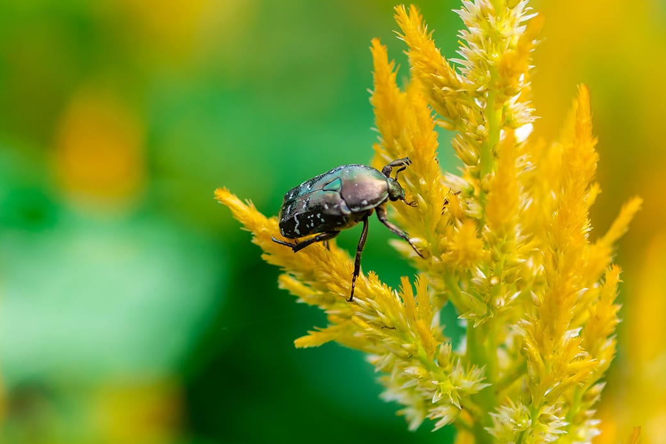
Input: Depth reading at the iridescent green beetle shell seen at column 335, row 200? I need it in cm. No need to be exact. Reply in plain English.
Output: The range from the camera to the iridescent green beetle shell seen at column 335, row 200 is 21 cm.
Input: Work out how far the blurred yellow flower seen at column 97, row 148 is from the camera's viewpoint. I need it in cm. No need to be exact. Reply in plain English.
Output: The blurred yellow flower seen at column 97, row 148 appears at a camera distance of 36 cm.
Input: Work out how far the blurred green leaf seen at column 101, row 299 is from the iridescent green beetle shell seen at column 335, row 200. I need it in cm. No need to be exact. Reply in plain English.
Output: The blurred green leaf seen at column 101, row 299 and the iridescent green beetle shell seen at column 335, row 200 are 21 cm apart.
